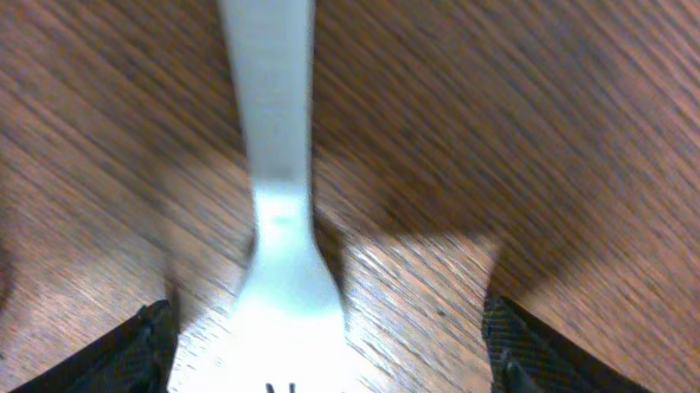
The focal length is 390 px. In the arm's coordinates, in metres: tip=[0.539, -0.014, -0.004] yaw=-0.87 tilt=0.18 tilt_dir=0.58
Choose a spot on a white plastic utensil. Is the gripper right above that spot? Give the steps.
White plastic utensil: pixel (287, 322)
Going straight down, the gripper lands at: (317, 322)
Offset right in the image ~ -0.008 m
Offset up in the image ~ 0.001 m
Image right, in the arm's axes = (cos(yaw), sin(yaw)) = (cos(-0.87), sin(-0.87)) = (0.645, -0.764)
Image up, in the arm's axes = (-sin(yaw), cos(yaw)) = (0.764, 0.645)
Move = offset right * image right + offset up * image up = -0.008 * (0.645, -0.764) + 0.001 * (0.764, 0.645) = (-0.004, 0.007) m
Target = tip + move = (0.539, -0.014) + (-0.004, 0.007) = (0.535, -0.007) m
Length of the move = sqrt((-0.004)**2 + 0.007**2) = 0.008 m
Lined up (within 0.02 m)? 0.008 < 0.02, so yes
